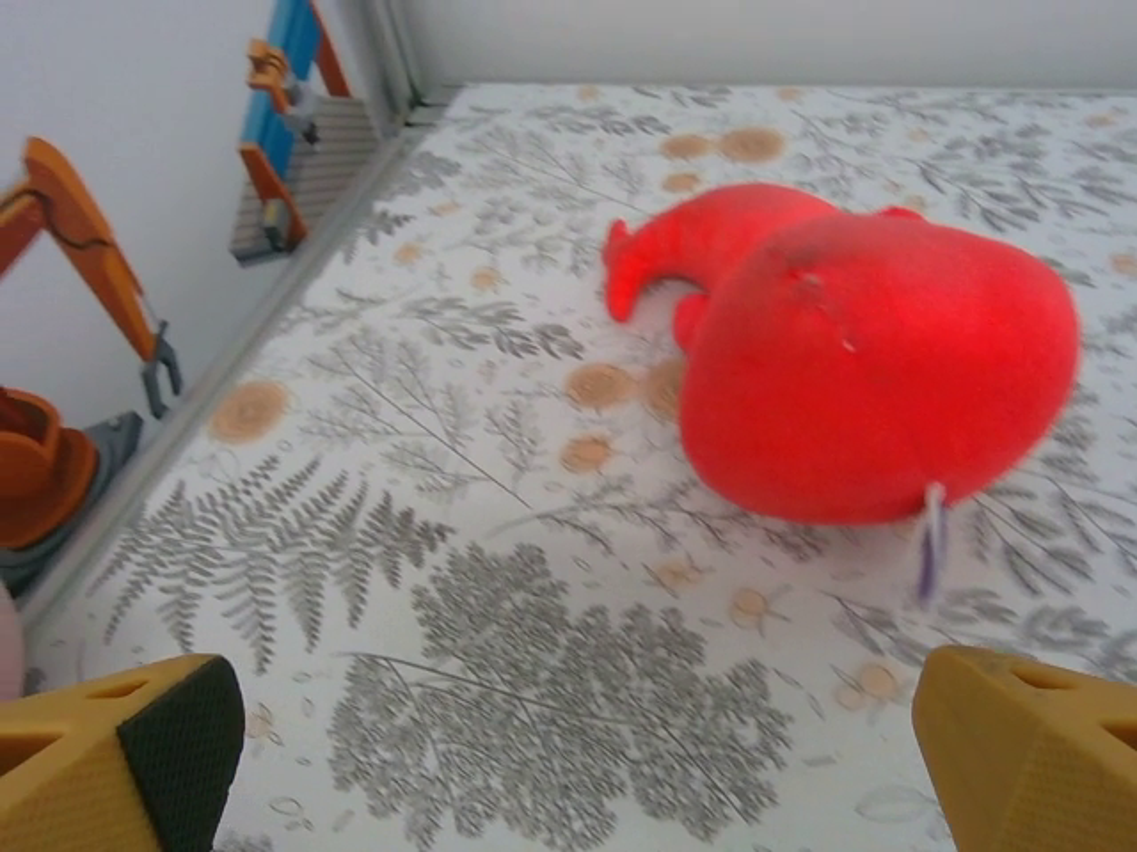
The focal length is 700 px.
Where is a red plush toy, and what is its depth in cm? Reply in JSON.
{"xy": [871, 364], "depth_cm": 19.7}
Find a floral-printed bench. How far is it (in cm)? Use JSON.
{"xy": [533, 535], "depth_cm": 28.3}
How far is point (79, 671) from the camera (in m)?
0.274
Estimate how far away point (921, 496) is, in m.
0.207
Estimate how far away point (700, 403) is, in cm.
24.5
